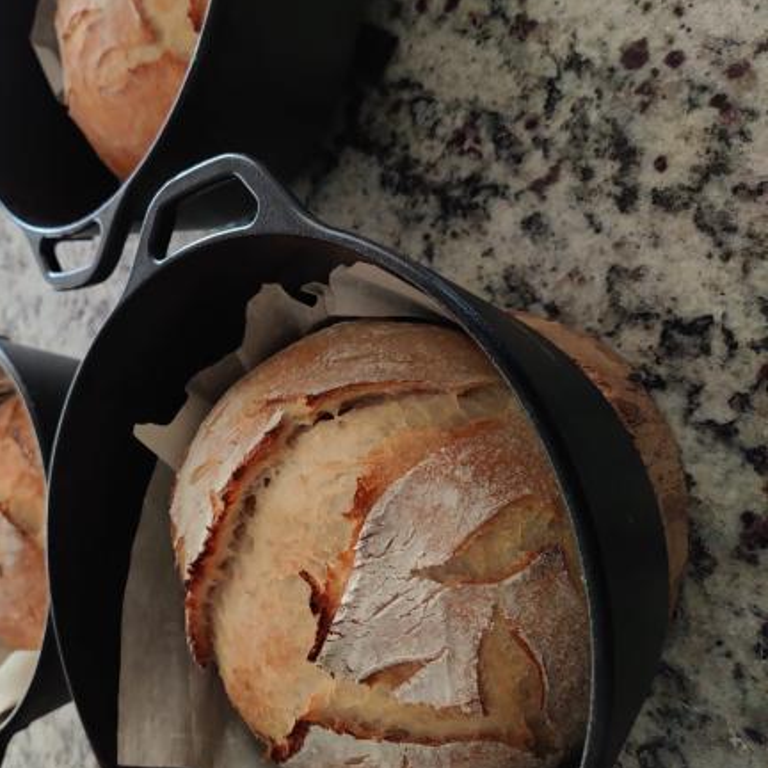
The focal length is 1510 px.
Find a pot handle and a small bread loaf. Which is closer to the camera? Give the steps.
Pot handle: at (207, 178), depth ≈ 78.1 cm
Small bread loaf: at (4, 527), depth ≈ 104.1 cm
Depths: 78.1 < 104.1
Closer: pot handle
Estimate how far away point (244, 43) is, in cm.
86.9
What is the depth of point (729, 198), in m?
0.833
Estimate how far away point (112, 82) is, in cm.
98.4
